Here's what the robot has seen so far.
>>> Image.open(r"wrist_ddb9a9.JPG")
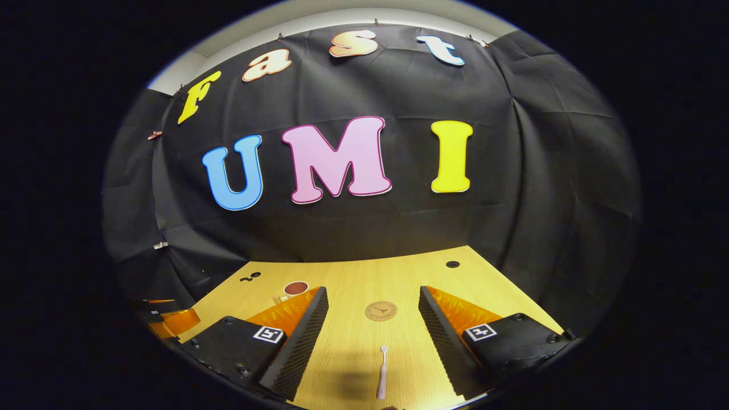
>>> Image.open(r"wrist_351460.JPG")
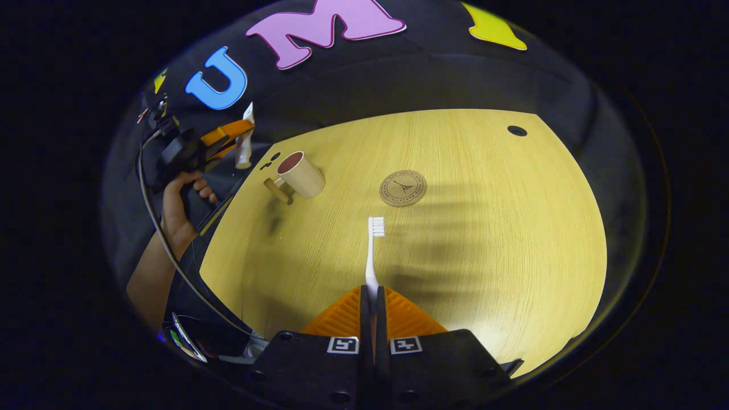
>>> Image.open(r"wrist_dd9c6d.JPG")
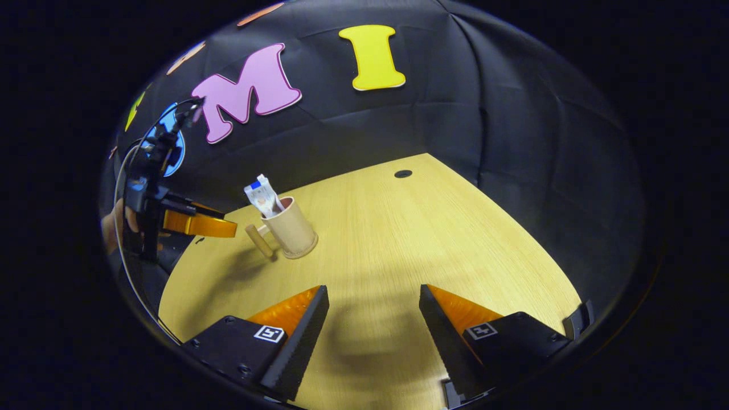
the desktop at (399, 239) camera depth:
309 millimetres
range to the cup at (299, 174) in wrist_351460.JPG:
372 millimetres
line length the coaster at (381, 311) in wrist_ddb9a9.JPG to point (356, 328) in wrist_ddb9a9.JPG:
95 millimetres
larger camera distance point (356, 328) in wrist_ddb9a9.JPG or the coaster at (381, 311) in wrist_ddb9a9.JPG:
the coaster at (381, 311) in wrist_ddb9a9.JPG
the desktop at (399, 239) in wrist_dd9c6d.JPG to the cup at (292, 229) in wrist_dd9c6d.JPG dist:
192 millimetres
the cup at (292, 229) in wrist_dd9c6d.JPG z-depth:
313 millimetres
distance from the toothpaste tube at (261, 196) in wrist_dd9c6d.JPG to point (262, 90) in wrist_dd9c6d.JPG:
407 millimetres
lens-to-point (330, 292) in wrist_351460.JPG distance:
280 millimetres
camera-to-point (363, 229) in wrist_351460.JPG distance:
331 millimetres
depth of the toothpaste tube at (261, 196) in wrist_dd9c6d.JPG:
268 millimetres
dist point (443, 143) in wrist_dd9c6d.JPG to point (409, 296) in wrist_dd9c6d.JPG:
594 millimetres
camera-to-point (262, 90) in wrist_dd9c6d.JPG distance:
357 millimetres
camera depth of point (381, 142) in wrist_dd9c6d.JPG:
566 millimetres
